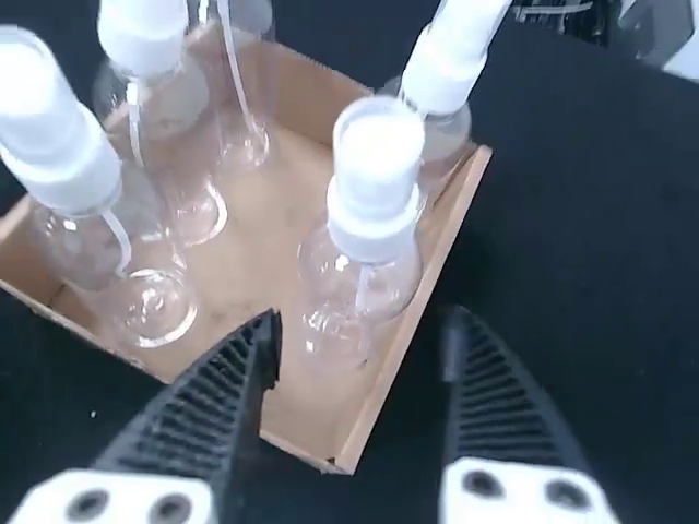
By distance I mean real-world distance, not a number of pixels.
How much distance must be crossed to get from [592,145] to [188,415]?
28.5 cm

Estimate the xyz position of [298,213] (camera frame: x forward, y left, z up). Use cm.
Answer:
(25.7, 2.3, 2.2)

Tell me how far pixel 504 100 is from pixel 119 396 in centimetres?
26.4

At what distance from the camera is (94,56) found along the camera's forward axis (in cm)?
28.7

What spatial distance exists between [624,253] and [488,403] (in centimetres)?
21.2

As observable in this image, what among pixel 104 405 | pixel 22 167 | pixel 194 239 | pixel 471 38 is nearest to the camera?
pixel 22 167

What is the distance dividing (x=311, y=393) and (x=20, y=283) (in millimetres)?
131

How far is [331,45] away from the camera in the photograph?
30.9 cm

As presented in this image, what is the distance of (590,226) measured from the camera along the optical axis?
27.2 cm

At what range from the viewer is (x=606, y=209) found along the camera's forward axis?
0.911 feet

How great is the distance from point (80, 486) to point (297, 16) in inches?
12.05

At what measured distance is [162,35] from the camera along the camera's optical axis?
0.141 meters

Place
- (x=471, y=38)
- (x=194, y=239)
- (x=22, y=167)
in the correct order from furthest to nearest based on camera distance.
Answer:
(x=194, y=239) → (x=471, y=38) → (x=22, y=167)

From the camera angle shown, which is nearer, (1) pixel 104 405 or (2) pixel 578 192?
(1) pixel 104 405

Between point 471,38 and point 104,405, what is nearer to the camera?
point 471,38

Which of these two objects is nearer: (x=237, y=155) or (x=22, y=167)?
(x=22, y=167)

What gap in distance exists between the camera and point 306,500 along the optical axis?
0.670 ft

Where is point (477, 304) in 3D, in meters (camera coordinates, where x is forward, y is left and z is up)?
(0.246, -0.067, -0.024)

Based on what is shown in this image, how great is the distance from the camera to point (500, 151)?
0.287 meters

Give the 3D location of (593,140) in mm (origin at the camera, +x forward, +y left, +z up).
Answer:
(298, -149, 69)

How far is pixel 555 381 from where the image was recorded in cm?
23.3

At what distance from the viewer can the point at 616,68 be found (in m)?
0.324

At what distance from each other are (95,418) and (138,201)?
0.114 metres
